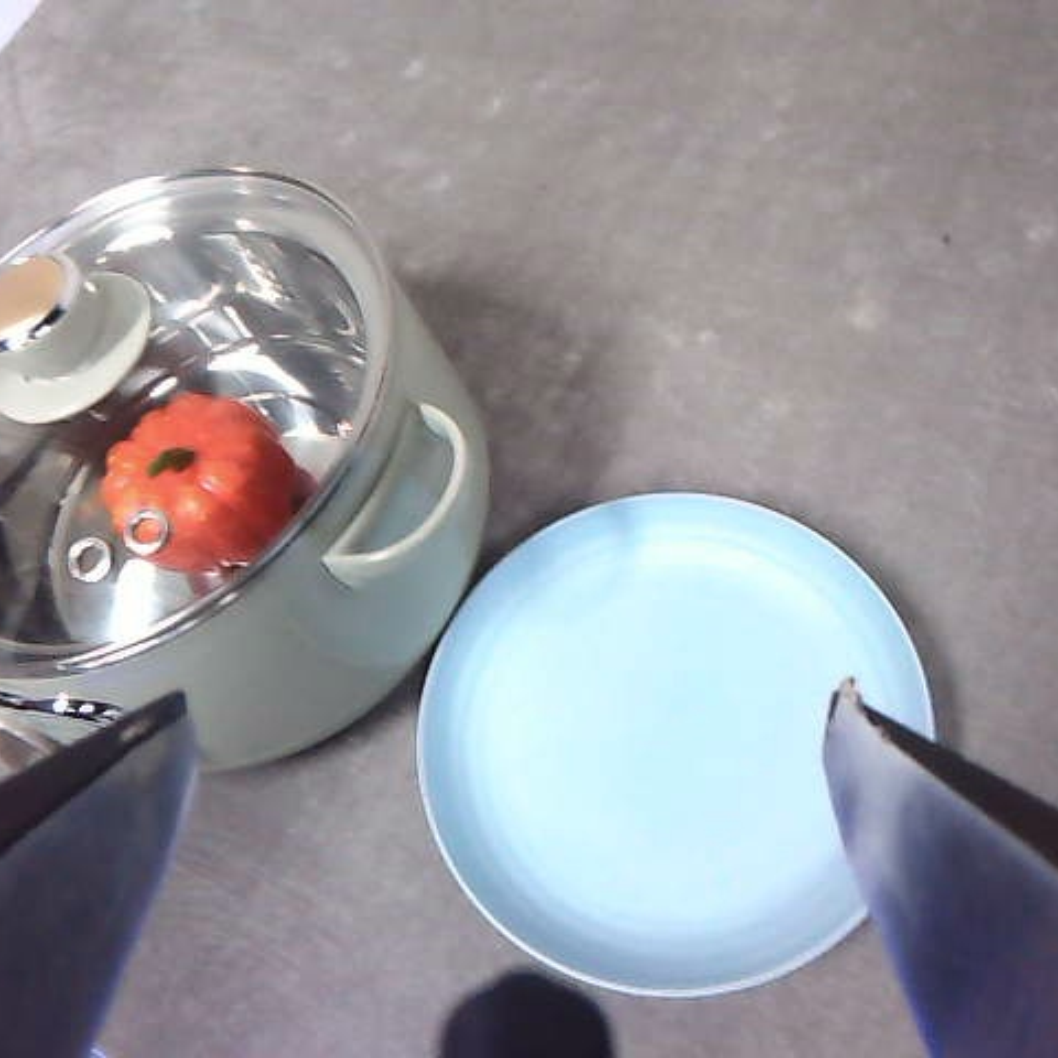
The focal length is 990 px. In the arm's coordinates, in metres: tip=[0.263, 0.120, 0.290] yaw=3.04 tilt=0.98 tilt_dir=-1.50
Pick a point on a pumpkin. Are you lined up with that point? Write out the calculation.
Pumpkin: at (197, 479)
Spot straight below the gripper: (685, 1004)
Gap right in the image ≈ -0.173 m
Gap up in the image ≈ 0.188 m
Image right, in the arm's axes = (cos(yaw), sin(yaw)) = (cos(3.04), sin(3.04)) = (-0.995, 0.101)
Image up, in the arm's axes = (-sin(yaw), cos(yaw)) = (-0.101, -0.995)
Move = gap right · image right + gap up · image up = -0.173 · (-0.995, 0.101) + 0.188 · (-0.101, -0.995) = (0.153, -0.205) m
Goal = tip + move = (0.263, 0.120) + (0.153, -0.205) = (0.416, -0.085) m
Length of the move = √(0.153² + (-0.205)²) = 0.256 m
Lined up (within 0.02 m)? 0.256 ≥ 0.02, so no
